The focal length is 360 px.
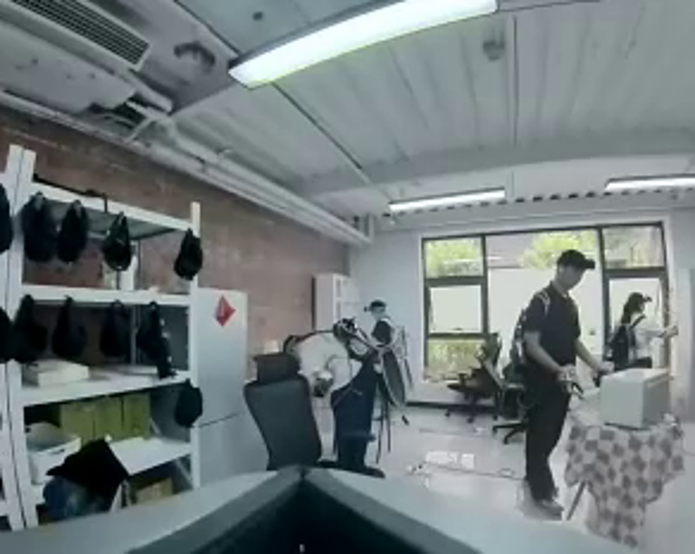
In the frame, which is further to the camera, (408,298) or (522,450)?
(408,298)

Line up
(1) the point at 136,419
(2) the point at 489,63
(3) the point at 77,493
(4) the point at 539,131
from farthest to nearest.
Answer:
(4) the point at 539,131 → (2) the point at 489,63 → (1) the point at 136,419 → (3) the point at 77,493

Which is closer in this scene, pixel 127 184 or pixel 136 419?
pixel 136 419

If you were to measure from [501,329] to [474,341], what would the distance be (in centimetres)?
44.0

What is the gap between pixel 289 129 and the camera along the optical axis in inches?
120.66

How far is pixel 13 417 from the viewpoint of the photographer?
102.1 centimetres

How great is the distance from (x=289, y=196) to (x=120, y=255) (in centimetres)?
225.3

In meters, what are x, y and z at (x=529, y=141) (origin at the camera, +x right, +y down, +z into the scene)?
(1.758, -1.291, 3.247)

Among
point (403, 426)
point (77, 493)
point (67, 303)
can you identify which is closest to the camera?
point (77, 493)

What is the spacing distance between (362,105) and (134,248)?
6.673ft

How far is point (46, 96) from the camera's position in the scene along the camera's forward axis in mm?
1579

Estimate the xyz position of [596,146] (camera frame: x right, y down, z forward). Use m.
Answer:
(2.327, -1.209, 2.999)

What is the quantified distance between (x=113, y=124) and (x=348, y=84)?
1.684m

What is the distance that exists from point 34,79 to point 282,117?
1.863 meters

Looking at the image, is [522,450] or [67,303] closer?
[67,303]

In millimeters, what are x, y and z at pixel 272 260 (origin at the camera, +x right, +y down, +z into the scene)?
(-843, -191, 4021)

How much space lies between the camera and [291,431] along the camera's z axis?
207.3 cm

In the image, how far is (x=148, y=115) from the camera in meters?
1.993

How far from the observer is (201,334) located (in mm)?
2093

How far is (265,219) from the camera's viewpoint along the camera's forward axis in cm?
395.0

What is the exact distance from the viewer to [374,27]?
140.9 cm

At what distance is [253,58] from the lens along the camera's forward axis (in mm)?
1537

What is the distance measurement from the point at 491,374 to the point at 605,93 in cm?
299.9
